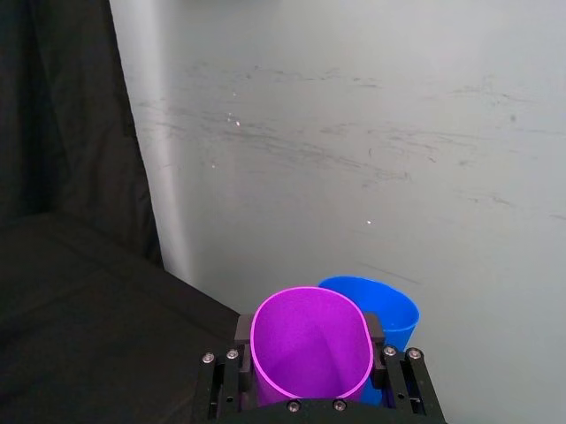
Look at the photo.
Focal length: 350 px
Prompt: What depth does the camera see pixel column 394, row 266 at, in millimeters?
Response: Estimated at 635 millimeters.

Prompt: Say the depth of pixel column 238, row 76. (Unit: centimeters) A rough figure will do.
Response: Close to 71 centimeters.

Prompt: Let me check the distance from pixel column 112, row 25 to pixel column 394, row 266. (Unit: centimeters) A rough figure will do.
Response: Straight line: 76 centimeters.

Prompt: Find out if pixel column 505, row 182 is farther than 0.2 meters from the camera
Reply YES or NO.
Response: YES

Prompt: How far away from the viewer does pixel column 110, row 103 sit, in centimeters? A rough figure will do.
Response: I'd say 79 centimeters.

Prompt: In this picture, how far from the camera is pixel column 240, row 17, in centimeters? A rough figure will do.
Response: I'd estimate 66 centimeters.

